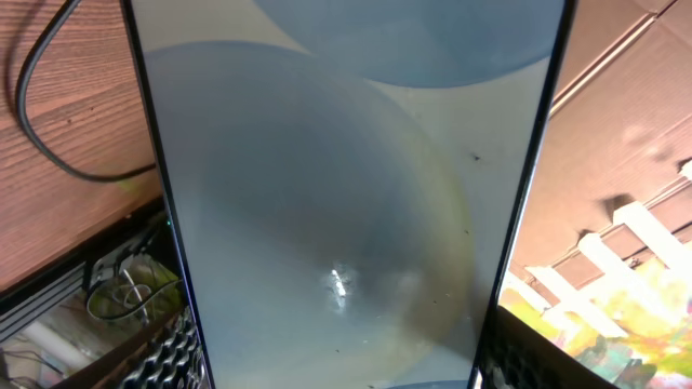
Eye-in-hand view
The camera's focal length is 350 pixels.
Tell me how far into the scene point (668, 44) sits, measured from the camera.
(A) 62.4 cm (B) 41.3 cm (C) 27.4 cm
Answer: A
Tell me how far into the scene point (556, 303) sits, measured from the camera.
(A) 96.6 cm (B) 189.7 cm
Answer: A
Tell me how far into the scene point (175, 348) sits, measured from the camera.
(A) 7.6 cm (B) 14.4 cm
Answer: A
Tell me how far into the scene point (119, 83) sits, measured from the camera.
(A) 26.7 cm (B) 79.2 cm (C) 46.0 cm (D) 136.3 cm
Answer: A
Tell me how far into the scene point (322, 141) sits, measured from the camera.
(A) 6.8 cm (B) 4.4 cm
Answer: A
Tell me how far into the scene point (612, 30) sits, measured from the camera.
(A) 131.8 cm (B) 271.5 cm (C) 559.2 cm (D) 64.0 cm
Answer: D
